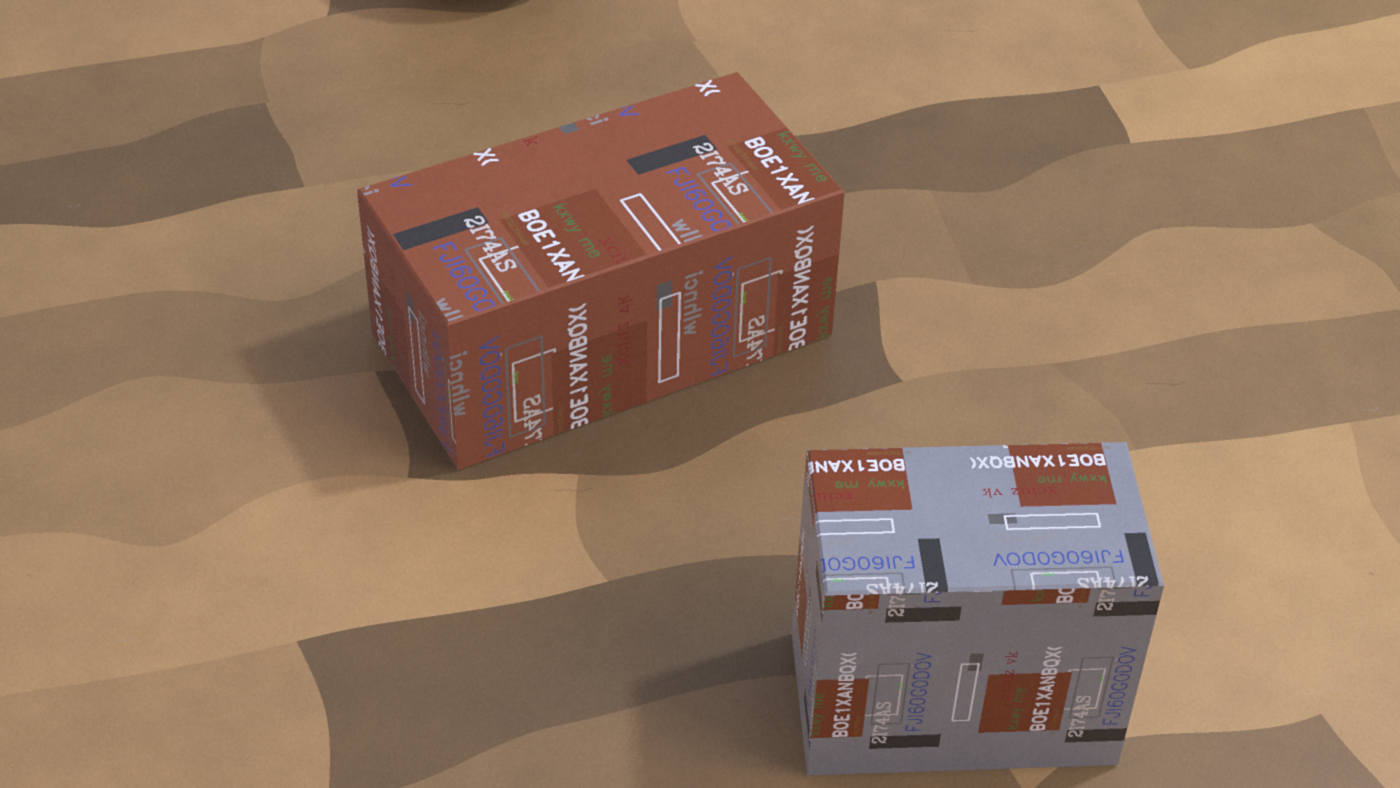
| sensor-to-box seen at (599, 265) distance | 702 millimeters |
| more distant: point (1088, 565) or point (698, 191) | point (698, 191) |
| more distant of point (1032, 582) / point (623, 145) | point (623, 145) |
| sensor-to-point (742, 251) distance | 725 millimeters |
